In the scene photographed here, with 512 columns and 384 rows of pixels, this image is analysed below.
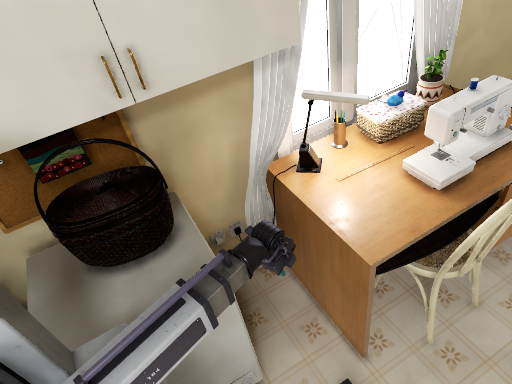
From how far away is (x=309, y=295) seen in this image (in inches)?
82.93

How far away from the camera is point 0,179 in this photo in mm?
1301

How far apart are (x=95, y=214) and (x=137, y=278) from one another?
286mm

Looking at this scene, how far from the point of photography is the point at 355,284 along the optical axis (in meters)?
1.49

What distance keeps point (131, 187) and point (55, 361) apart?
635 mm

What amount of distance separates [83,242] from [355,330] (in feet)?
4.18

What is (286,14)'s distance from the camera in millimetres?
1157

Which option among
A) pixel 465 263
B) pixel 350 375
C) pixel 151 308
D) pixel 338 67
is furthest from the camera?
pixel 338 67

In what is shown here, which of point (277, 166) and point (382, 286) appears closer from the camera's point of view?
point (277, 166)

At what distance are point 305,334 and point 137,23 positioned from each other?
65.63 inches

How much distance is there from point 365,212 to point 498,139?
2.364ft

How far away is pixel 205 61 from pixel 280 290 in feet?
4.87

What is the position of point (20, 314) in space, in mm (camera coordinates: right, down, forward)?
(-450, 234, 684)

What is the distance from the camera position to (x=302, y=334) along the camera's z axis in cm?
193.6

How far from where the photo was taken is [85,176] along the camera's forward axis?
1449 millimetres

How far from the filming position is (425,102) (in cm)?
180.0

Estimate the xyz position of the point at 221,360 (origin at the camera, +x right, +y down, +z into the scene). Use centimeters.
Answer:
(-14.3, 70.1, 149.0)

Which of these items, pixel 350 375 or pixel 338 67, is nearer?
pixel 350 375

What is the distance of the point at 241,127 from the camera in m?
1.70

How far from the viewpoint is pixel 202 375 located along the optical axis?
1.48 metres

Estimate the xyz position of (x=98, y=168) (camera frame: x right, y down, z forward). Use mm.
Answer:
(-641, -96, 1457)

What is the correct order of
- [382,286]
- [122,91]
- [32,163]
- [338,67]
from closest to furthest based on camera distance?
[122,91] < [32,163] < [338,67] < [382,286]

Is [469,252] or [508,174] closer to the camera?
[508,174]
